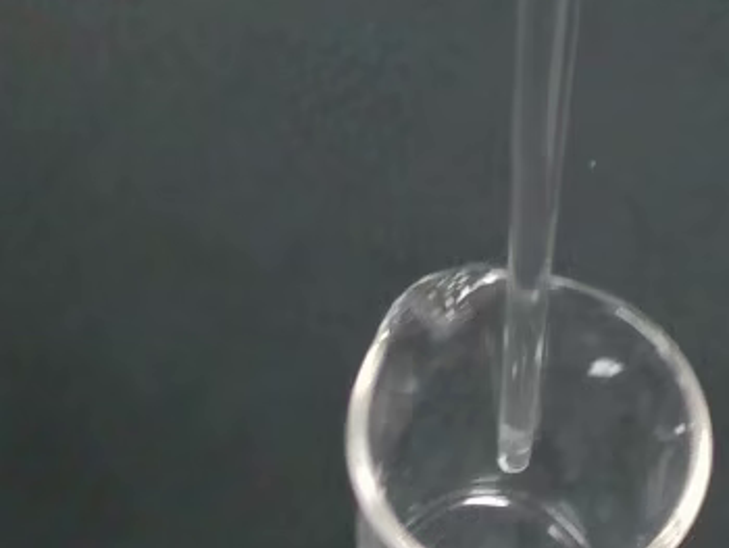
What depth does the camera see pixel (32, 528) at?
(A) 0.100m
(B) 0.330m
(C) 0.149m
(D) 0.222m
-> (B)
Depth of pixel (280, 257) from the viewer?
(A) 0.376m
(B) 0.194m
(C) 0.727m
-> (A)
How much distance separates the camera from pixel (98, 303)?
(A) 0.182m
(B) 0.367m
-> (B)
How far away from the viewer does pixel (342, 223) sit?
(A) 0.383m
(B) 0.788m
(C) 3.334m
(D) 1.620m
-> (A)
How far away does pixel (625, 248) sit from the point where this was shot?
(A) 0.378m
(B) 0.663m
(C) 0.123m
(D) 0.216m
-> (A)
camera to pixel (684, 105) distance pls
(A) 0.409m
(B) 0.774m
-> (A)
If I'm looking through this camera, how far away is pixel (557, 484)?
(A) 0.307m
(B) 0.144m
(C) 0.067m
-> (A)
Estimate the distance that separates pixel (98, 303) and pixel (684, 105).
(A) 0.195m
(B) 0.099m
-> (A)
